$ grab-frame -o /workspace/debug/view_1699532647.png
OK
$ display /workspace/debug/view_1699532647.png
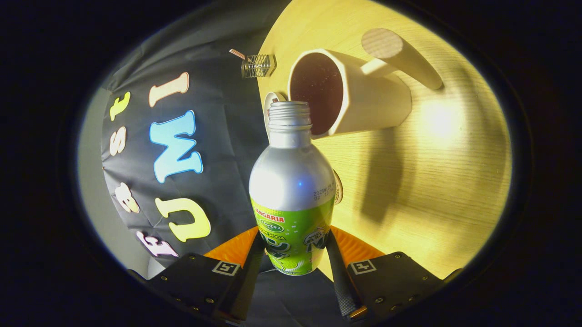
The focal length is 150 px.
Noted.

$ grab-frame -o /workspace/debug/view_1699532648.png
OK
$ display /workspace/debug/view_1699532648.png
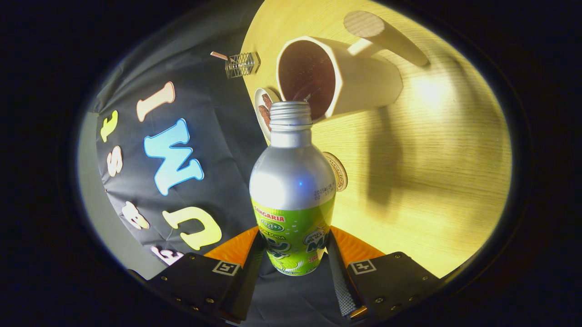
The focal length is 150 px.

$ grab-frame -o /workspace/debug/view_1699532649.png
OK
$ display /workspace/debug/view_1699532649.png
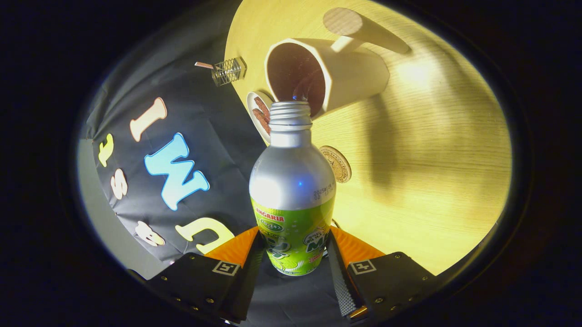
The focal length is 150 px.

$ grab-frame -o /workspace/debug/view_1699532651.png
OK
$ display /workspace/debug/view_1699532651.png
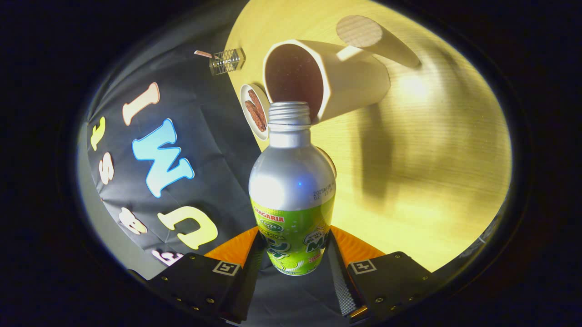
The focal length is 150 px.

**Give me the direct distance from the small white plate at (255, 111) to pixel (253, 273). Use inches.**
18.1in

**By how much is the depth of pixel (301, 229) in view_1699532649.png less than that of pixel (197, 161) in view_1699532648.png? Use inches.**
20.4in

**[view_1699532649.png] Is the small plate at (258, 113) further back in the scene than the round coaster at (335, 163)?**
yes

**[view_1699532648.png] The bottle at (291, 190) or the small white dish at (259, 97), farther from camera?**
the small white dish

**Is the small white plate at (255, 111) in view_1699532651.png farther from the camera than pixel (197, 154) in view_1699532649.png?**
no

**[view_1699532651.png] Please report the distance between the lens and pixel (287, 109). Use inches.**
3.1in

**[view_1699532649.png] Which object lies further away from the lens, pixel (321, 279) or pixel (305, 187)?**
pixel (321, 279)

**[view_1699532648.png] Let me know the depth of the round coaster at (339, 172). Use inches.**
11.8in

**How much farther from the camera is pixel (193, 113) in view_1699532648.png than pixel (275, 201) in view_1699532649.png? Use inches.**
19.6in

